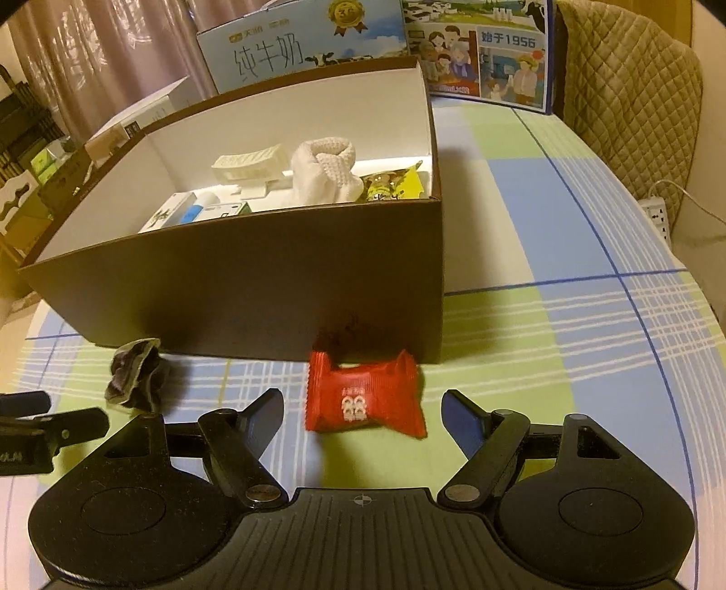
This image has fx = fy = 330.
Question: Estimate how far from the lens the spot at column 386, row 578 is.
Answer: Approx. 38mm.

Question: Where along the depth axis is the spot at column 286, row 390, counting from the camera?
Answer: Approx. 209mm.

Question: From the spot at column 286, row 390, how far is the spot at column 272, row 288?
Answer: Approx. 81mm.

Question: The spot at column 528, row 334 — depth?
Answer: Approx. 199mm.

